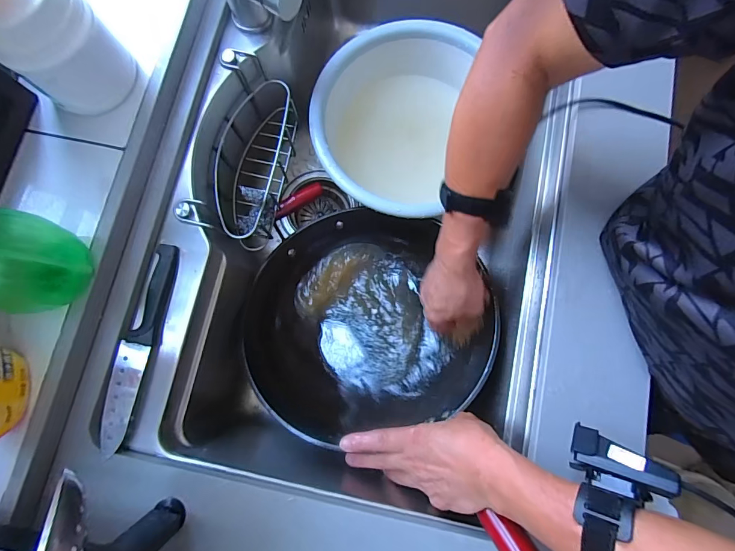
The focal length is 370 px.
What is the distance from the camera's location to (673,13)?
7.80 inches

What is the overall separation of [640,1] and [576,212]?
0.246 metres

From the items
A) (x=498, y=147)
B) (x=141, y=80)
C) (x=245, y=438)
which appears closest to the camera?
(x=498, y=147)

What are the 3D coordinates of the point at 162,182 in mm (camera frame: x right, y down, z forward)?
(-246, -112, 445)

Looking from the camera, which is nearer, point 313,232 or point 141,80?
point 141,80

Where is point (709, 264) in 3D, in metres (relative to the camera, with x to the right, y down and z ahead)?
(0.213, -0.007, 0.231)

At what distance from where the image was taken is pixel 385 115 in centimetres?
67.1

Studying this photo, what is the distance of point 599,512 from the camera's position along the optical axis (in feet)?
0.882

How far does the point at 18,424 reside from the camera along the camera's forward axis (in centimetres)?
35.6

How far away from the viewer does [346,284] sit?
618mm

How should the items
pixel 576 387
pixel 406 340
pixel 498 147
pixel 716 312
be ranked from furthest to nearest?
1. pixel 406 340
2. pixel 576 387
3. pixel 498 147
4. pixel 716 312

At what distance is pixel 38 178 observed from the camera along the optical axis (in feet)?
1.379

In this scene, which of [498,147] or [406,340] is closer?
[498,147]

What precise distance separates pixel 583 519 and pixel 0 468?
517mm

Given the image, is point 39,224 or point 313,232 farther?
point 313,232

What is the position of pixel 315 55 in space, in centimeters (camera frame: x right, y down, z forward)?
(-10.2, -43.3, 73.0)

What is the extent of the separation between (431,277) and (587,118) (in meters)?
0.265

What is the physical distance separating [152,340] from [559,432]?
0.435 m

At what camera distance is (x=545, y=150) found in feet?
1.452

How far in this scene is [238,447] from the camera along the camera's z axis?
0.460 metres

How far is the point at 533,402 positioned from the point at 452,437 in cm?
9.9

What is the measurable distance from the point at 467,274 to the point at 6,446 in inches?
19.60

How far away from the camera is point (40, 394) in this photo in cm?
37.1
